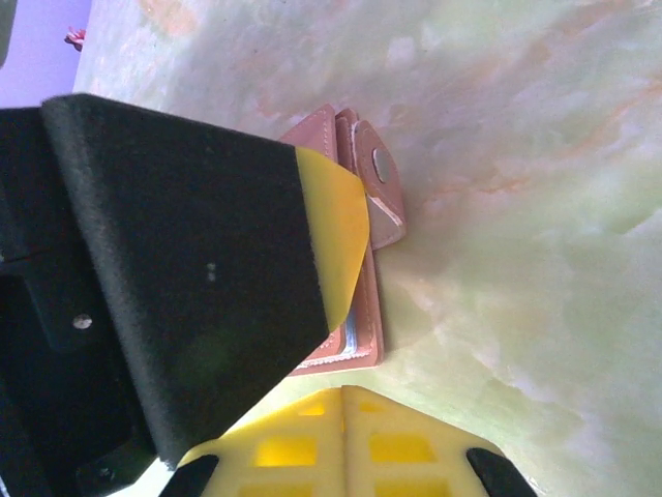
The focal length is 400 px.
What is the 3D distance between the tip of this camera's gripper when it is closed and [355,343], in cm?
4.4

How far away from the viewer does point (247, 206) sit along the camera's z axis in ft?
0.210

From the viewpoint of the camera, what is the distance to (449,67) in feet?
0.460

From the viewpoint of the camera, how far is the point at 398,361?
5.33 inches

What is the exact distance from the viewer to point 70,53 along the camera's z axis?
641 mm

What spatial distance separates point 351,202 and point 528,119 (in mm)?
69

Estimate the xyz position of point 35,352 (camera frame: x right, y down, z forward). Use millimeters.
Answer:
(-43, 15, 58)

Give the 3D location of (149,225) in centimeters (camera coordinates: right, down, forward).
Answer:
(-2.6, -0.3, 5.7)

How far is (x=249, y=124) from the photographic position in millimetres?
225

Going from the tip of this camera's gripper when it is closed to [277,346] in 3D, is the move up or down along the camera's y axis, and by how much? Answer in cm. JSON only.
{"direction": "up", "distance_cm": 2.0}

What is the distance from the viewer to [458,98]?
0.445ft

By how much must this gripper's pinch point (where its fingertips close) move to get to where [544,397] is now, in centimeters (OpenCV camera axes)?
(5.3, 0.2, 1.1)

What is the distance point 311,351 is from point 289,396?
0.351 ft

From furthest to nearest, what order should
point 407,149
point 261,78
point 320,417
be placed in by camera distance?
point 261,78
point 407,149
point 320,417

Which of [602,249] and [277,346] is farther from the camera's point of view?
[602,249]

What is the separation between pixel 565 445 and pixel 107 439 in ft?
0.333

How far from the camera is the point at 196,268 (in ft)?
0.200

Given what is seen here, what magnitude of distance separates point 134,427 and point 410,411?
4.8 centimetres

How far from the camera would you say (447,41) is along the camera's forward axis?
0.469 ft

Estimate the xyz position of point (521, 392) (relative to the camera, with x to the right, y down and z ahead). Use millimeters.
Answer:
(51, 39, 107)

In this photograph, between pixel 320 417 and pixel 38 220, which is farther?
pixel 320 417

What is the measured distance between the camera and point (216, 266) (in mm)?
63

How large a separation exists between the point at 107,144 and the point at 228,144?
16 mm

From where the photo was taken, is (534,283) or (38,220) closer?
(38,220)

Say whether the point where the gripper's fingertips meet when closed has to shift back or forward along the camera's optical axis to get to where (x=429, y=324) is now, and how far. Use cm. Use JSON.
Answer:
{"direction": "forward", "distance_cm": 3.7}

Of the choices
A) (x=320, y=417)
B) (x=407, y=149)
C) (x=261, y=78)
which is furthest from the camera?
(x=261, y=78)

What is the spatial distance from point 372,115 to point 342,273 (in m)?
0.103
